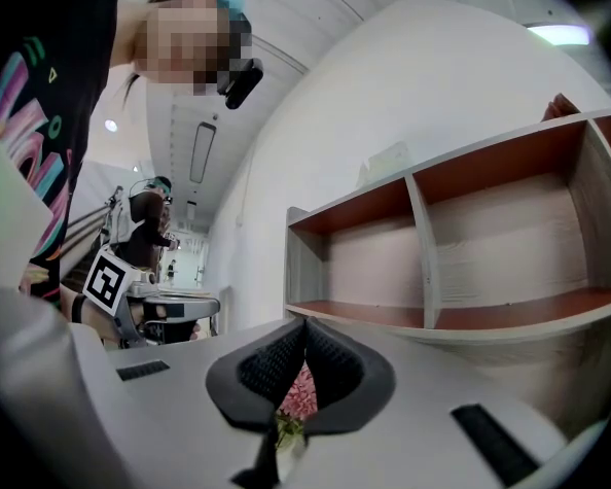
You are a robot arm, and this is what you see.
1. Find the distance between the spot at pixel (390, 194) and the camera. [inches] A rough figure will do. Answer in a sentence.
The range from the camera to the spot at pixel (390, 194) is 9 inches.
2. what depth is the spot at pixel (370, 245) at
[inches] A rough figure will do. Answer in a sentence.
From the viewpoint of this photo, the spot at pixel (370, 245) is 14 inches away.
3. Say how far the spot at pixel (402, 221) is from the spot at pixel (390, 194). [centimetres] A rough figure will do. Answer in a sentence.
Between the spot at pixel (402, 221) and the spot at pixel (390, 194), the distance is 10 centimetres.
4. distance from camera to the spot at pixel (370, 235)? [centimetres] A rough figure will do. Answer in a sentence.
From the viewpoint of this photo, the spot at pixel (370, 235) is 36 centimetres away.
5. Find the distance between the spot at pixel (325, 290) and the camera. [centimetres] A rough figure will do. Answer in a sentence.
The range from the camera to the spot at pixel (325, 290) is 45 centimetres.
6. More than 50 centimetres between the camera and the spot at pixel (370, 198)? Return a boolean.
False
